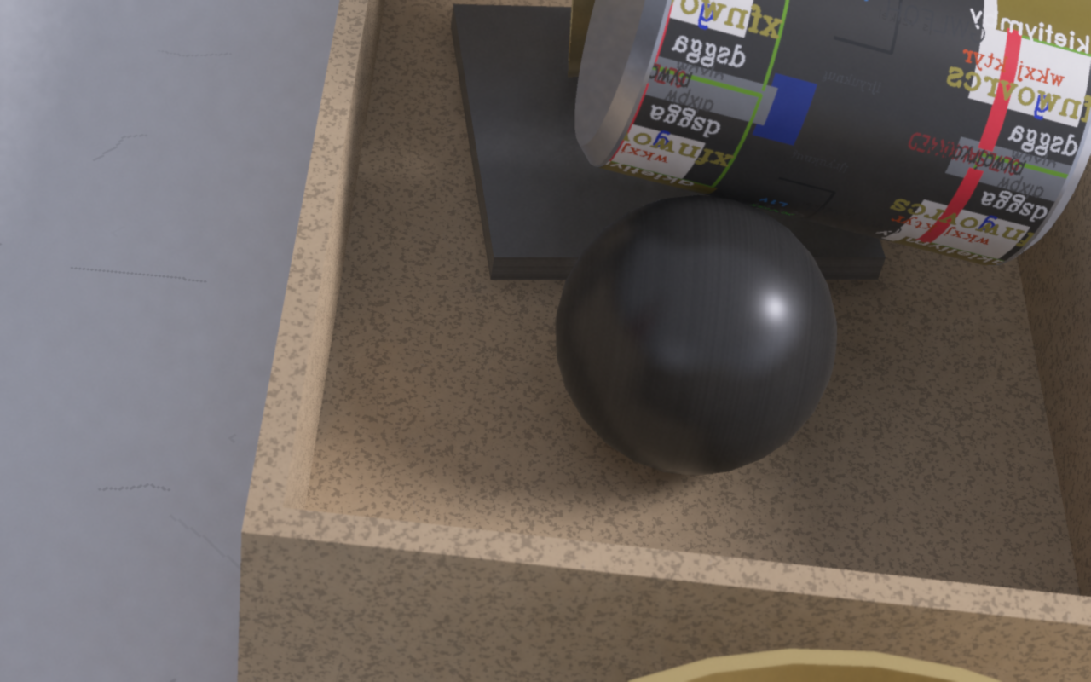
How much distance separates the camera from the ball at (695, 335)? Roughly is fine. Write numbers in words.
Forty-three centimetres.
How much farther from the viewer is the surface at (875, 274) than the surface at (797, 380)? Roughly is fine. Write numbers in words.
Nine centimetres.
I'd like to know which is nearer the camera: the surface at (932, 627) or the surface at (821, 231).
The surface at (932, 627).
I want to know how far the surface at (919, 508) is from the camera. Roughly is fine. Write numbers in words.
Forty-eight centimetres.
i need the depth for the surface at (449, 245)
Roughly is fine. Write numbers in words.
Fifty-two centimetres.
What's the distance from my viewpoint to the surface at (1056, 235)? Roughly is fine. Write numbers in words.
Fifty-two centimetres.
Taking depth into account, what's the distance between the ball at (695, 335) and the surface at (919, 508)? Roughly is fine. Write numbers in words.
Nine centimetres.
